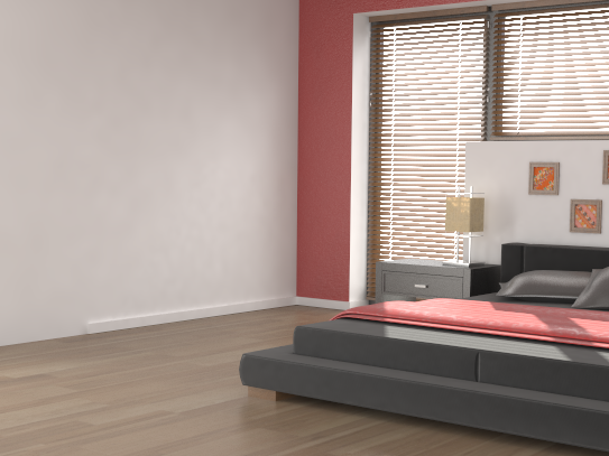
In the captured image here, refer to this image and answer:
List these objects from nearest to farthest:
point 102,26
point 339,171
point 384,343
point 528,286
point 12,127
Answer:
point 384,343 < point 528,286 < point 12,127 < point 102,26 < point 339,171

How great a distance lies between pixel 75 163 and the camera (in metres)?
5.91

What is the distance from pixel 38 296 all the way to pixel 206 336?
0.97 metres

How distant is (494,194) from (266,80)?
1897 mm

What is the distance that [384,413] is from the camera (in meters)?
3.99

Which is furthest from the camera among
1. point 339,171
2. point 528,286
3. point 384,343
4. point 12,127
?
point 339,171

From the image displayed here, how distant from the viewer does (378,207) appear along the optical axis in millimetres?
7182

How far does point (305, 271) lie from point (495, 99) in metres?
1.91

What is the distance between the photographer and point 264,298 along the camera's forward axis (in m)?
7.20

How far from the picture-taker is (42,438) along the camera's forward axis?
363cm

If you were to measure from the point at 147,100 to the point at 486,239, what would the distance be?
90.2 inches

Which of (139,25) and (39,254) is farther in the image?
(139,25)

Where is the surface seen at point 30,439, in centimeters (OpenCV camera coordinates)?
(-97, 76, 361)

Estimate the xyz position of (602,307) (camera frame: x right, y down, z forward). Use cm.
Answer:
(149, 40, 487)

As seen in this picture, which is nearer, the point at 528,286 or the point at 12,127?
the point at 528,286

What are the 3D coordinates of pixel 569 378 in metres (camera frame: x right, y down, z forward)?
(0.95, 0.54, 3.48)

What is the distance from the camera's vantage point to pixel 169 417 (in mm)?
3942

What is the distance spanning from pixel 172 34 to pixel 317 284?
2079 mm

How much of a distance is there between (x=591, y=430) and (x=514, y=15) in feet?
12.4

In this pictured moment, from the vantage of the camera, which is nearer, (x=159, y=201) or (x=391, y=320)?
(x=391, y=320)

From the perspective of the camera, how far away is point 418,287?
6.11 metres

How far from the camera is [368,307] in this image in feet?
14.9

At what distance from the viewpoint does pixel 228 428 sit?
12.3 feet
